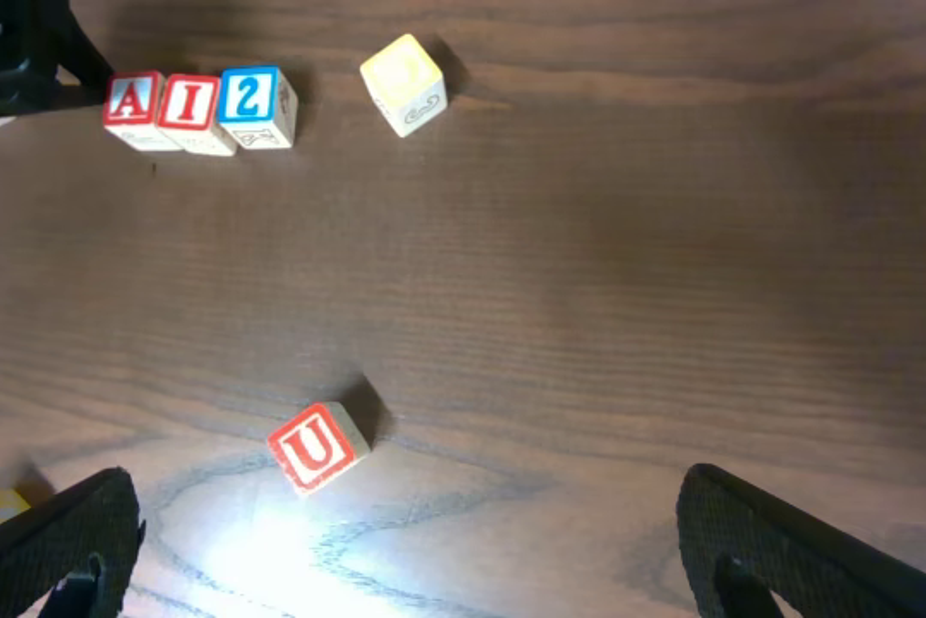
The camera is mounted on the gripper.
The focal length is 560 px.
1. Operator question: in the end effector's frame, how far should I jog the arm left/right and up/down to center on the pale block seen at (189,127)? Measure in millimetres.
105 millimetres left, 38 millimetres up
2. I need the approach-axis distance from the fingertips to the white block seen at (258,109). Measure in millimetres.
212 millimetres
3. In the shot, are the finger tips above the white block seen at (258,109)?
No
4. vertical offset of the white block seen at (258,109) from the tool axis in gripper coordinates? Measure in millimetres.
47 millimetres up
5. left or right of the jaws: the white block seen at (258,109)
Left
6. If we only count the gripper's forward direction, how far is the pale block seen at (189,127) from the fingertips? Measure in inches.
8.4 inches
